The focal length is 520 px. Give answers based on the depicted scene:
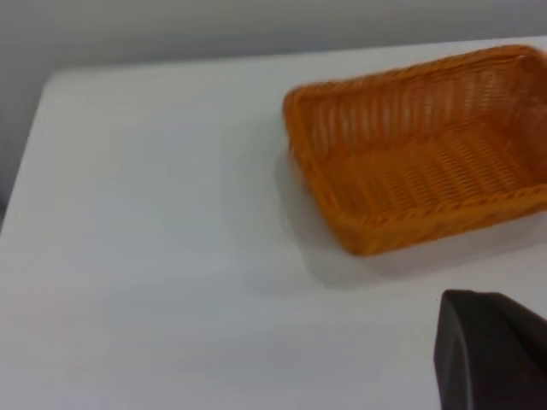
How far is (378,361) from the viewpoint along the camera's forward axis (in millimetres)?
425

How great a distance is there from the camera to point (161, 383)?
430 mm

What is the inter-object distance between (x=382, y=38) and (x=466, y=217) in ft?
1.420

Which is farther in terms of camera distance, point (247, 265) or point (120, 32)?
point (120, 32)

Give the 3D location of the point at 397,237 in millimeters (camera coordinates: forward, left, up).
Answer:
(474, -107, -24)

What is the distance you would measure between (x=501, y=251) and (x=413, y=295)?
0.093 metres

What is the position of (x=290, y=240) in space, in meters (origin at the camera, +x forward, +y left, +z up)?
(0.509, -0.011, -0.029)

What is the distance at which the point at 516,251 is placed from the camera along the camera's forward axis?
47.6 cm

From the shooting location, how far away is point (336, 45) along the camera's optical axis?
31.79 inches

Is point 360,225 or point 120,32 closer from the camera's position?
point 360,225

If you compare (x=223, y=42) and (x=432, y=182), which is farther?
(x=223, y=42)

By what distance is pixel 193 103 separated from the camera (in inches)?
25.98

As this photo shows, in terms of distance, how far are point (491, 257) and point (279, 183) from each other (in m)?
0.220

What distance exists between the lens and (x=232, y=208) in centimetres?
54.3

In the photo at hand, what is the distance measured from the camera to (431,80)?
0.596 metres

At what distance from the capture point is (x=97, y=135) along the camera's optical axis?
2.083 feet

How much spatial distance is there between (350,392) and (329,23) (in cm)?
56.6

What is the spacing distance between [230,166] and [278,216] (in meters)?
0.093

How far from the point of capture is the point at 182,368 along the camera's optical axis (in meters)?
0.436

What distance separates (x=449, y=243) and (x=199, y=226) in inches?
9.60

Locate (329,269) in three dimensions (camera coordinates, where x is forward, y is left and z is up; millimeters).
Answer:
(484, -46, -54)
